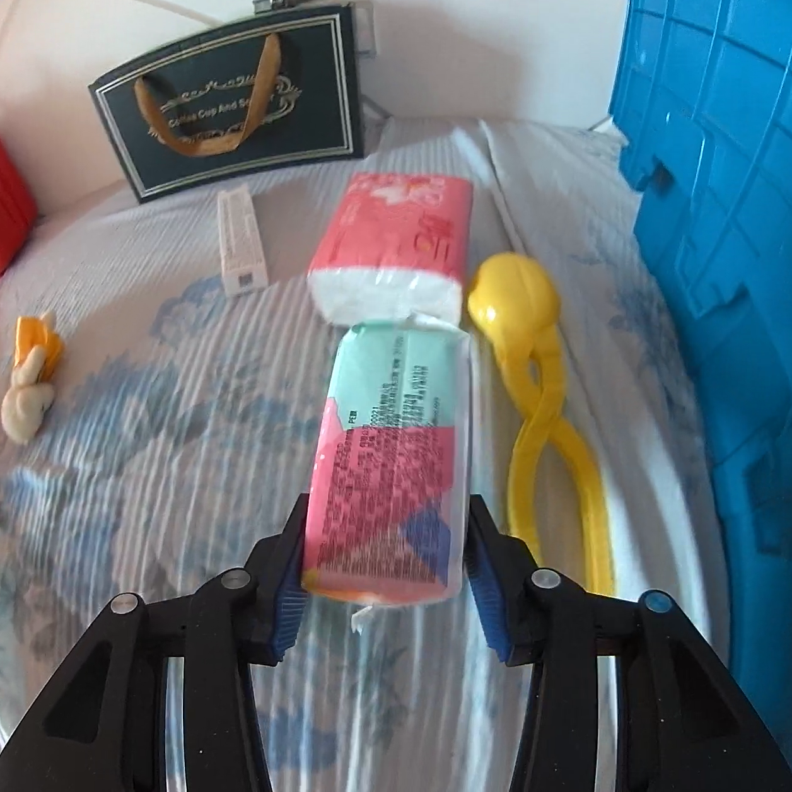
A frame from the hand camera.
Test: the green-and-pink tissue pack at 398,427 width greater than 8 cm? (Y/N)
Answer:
N
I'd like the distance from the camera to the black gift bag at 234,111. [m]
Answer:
0.283 m
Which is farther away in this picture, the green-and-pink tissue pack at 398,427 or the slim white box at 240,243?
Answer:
The slim white box
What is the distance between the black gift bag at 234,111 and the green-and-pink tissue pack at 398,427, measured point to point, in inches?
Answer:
14.9 in
